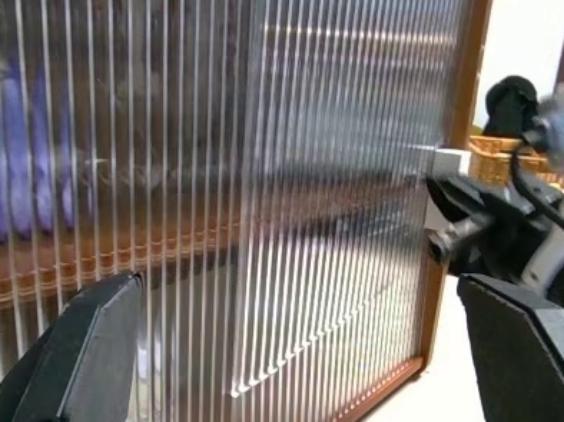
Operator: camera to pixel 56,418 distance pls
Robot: Approximately 64 mm.
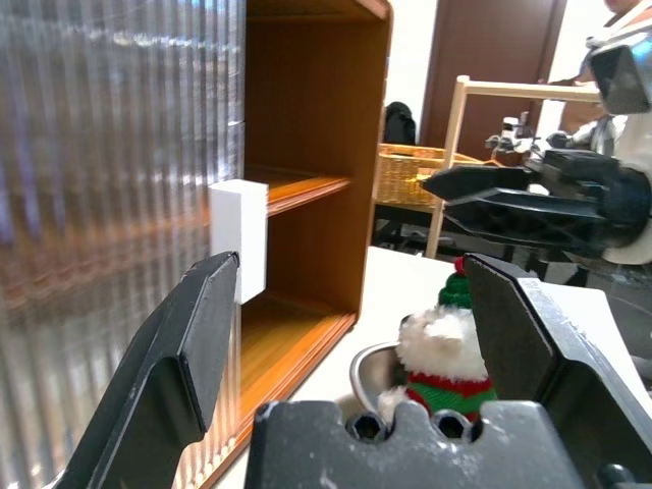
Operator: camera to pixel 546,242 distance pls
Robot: Approximately 186 mm.
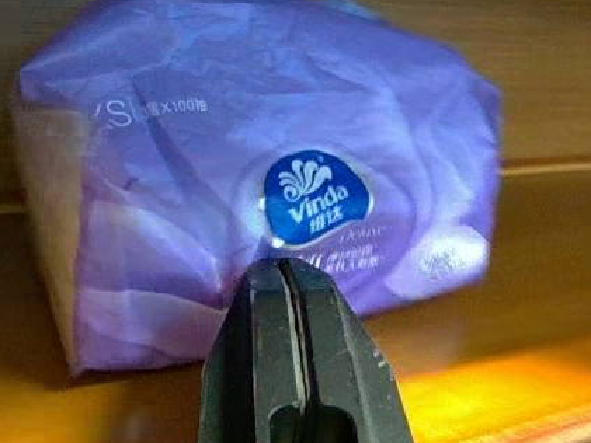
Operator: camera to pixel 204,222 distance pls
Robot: Approximately 113 mm.
